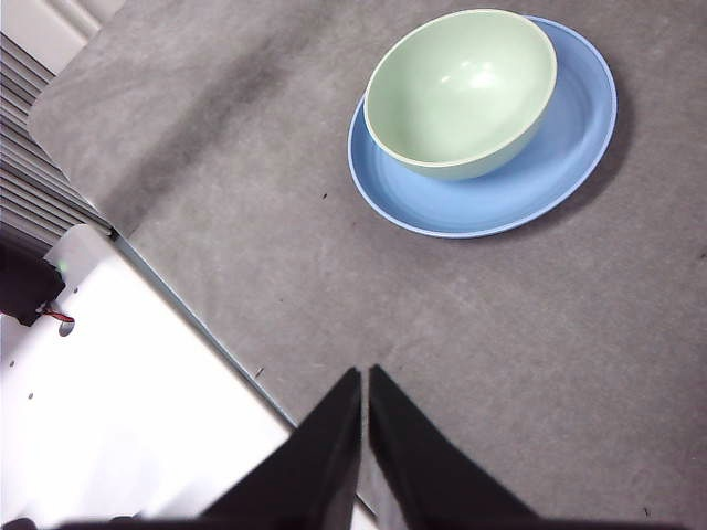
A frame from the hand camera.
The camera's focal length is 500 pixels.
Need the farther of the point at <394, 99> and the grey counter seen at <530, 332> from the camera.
The point at <394, 99>.
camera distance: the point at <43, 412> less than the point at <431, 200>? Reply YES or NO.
NO.
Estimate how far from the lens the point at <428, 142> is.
~41.1 cm.
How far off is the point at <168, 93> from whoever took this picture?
~57.0 cm.
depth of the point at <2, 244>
~46.2 cm.
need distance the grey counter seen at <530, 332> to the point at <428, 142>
~17.7 cm.
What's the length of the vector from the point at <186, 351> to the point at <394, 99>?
~27.2 cm.
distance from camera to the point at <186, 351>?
~42.1 cm.
